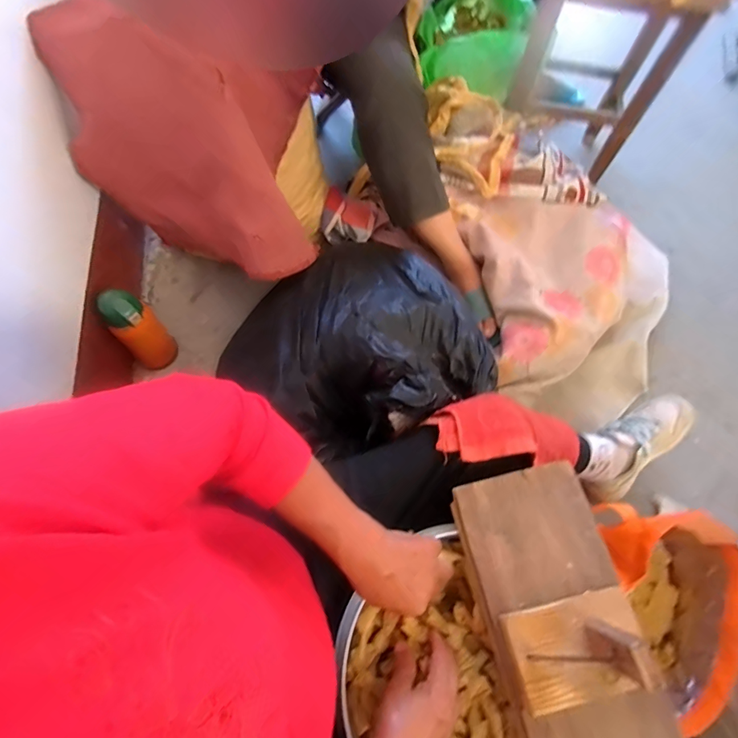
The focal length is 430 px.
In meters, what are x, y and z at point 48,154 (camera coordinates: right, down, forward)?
(-0.431, -0.289, 0.582)

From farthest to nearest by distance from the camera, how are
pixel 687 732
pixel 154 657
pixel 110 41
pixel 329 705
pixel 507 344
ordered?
pixel 507 344 → pixel 110 41 → pixel 687 732 → pixel 329 705 → pixel 154 657

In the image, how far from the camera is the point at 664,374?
3.137ft

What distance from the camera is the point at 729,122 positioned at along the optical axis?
4.815 feet

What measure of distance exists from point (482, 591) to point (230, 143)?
687 mm

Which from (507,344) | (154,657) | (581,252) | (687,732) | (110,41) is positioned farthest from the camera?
(581,252)

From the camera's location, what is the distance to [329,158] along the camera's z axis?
1.29m

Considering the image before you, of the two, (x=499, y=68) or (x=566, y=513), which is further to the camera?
(x=499, y=68)

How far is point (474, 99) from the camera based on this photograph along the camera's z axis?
3.040ft

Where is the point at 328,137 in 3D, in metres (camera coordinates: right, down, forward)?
(-0.118, -0.669, 1.250)

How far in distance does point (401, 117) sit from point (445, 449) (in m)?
0.55

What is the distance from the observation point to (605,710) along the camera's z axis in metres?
0.44

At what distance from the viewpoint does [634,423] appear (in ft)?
2.59

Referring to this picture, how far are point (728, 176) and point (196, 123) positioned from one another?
1.69 metres

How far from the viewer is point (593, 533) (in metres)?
0.50

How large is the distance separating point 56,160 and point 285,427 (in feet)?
1.74

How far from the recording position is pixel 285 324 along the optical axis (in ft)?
2.40

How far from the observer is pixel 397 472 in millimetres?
560

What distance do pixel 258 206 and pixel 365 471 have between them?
1.457 ft

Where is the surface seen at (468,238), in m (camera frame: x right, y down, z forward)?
(0.209, -0.275, 0.910)

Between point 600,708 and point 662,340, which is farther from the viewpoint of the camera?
point 662,340

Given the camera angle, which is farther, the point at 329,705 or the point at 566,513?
the point at 566,513

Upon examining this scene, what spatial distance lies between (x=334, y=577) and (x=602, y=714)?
1.003ft
